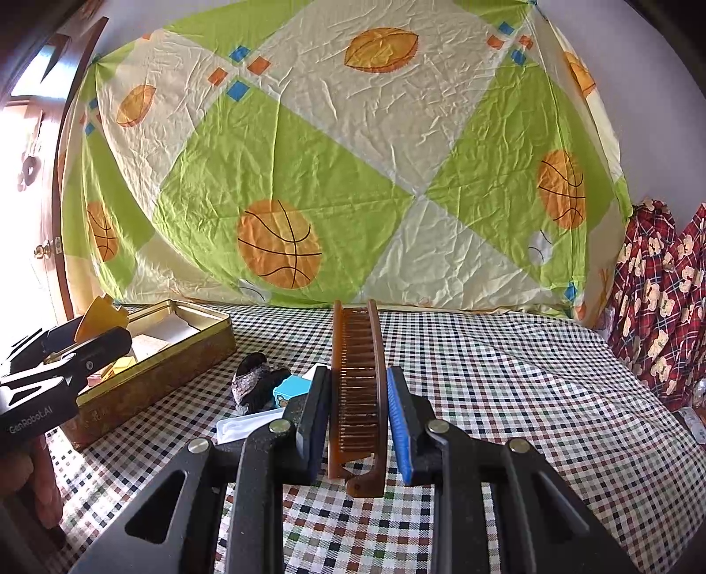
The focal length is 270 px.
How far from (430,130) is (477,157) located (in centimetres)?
9.2

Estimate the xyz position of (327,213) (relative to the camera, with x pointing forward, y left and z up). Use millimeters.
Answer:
(427, 47, 149)

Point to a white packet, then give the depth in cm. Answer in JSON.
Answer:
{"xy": [243, 428], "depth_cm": 18.9}

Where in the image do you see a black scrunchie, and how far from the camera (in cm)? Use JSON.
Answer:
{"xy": [254, 384], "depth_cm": 24.2}

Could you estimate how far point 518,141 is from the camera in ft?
1.187

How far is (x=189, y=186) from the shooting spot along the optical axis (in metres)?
0.413

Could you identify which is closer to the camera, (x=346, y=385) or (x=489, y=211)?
(x=346, y=385)

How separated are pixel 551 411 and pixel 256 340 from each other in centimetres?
40.3

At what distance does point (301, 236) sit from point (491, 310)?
0.370 m

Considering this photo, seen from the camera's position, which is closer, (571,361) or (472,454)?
(472,454)

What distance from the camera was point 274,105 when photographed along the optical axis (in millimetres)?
365

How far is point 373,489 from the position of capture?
92 millimetres

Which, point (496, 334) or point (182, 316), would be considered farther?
point (182, 316)

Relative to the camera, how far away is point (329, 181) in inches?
16.13

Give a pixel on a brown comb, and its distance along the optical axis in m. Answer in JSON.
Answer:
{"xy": [356, 353], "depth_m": 0.126}

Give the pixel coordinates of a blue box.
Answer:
(289, 391)

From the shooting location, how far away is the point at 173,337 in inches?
14.41

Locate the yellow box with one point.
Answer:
(99, 315)

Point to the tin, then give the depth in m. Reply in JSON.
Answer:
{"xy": [168, 380], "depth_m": 0.249}

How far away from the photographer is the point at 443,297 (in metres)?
0.466

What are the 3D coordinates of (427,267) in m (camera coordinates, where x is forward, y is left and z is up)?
(0.450, -0.121, 0.063)

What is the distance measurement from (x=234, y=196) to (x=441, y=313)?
1.395ft

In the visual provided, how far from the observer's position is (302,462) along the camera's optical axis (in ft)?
0.221
